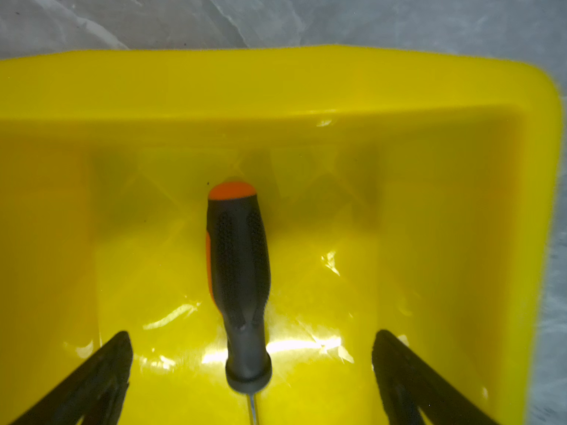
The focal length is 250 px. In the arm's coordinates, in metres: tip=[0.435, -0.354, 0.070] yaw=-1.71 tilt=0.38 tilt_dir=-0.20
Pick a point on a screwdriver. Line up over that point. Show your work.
Screwdriver: at (237, 248)
Going straight down, the gripper lands at: (257, 313)
Gap right in the image ≈ -0.008 m
Gap up in the image ≈ 0.031 m
Image right, in the arm's axes = (cos(yaw), sin(yaw)) = (cos(-1.71), sin(-1.71)) = (-0.139, -0.990)
Image up, in the arm's axes = (-sin(yaw), cos(yaw)) = (0.990, -0.139)
Move = gap right × image right + gap up × image up = -0.008 × (-0.139, -0.990) + 0.031 × (0.990, -0.139) = (0.032, 0.004) m
Goal = tip + move = (0.435, -0.354) + (0.032, 0.004) = (0.467, -0.350) m
Length of the move = √(0.032² + 0.004²) = 0.032 m
Lined up to begin with (within 0.02 m)? 0.032 ≥ 0.02, so no
